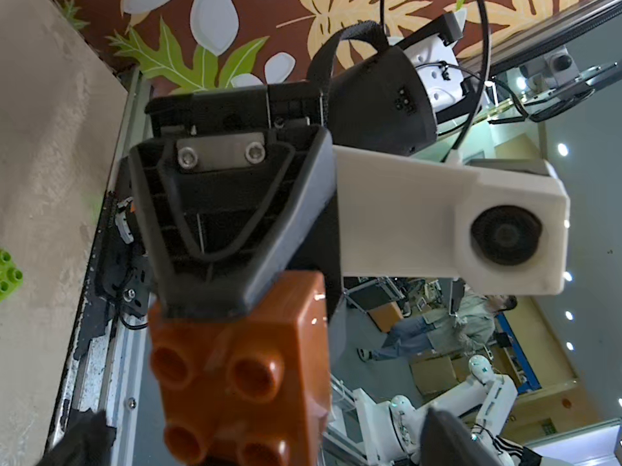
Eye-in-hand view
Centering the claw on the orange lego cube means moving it 1 cm to the left and 2 cm up.
